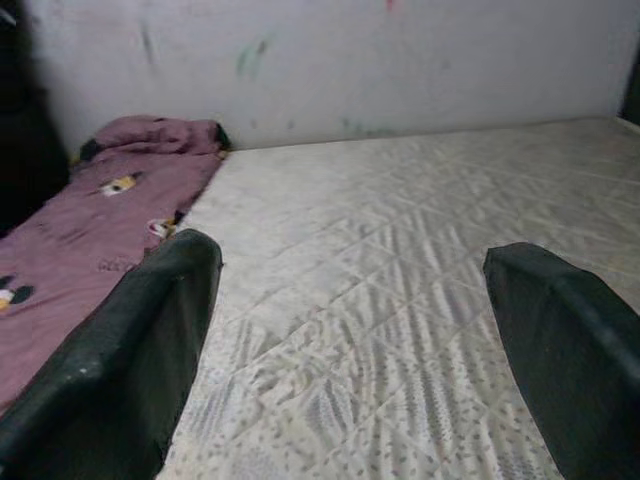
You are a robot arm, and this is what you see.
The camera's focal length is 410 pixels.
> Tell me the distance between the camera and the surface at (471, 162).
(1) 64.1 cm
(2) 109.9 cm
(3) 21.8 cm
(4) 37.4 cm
(2) 109.9 cm
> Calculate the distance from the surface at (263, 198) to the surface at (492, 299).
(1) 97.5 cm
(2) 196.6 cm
(1) 97.5 cm
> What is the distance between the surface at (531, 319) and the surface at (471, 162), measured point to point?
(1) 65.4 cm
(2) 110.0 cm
(2) 110.0 cm
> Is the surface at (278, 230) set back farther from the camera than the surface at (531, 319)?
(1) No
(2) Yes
(2) Yes
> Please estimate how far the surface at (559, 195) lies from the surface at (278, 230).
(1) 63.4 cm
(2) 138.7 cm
(1) 63.4 cm
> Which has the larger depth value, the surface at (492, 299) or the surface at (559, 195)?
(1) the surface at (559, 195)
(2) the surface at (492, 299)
(1) the surface at (559, 195)
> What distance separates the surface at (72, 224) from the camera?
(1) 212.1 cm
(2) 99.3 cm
(2) 99.3 cm
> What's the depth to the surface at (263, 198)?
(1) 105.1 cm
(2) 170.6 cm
(1) 105.1 cm
